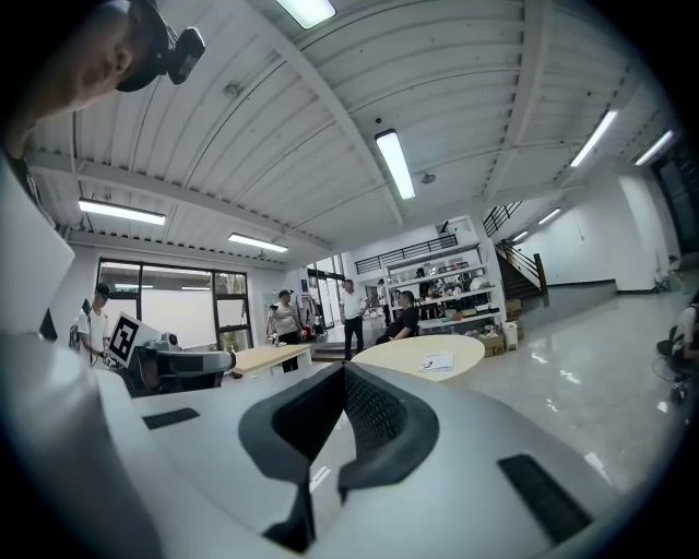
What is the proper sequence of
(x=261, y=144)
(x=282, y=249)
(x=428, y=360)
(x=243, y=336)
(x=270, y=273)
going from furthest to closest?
1. (x=270, y=273)
2. (x=243, y=336)
3. (x=282, y=249)
4. (x=261, y=144)
5. (x=428, y=360)

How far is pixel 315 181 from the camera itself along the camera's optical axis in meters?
1.989

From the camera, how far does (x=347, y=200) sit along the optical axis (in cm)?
252.7

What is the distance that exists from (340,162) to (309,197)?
75.4 centimetres

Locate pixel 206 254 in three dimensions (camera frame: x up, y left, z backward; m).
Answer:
(0.620, 3.127, -3.027)

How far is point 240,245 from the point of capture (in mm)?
3256

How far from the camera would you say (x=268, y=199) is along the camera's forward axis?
2.111m

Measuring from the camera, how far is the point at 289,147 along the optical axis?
1.386 meters

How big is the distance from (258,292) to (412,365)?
4470mm

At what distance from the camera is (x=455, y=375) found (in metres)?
0.658

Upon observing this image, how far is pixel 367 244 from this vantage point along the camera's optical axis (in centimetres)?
391.6

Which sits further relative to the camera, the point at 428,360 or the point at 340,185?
the point at 340,185

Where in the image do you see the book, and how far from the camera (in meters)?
(436, 360), 0.860 meters

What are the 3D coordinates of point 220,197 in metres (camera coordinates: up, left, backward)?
(1.157, 1.707, -1.758)

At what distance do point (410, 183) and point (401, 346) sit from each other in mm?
1870

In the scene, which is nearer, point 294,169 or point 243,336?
point 294,169

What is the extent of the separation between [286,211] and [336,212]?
885 millimetres

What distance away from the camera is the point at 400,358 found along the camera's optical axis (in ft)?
3.626
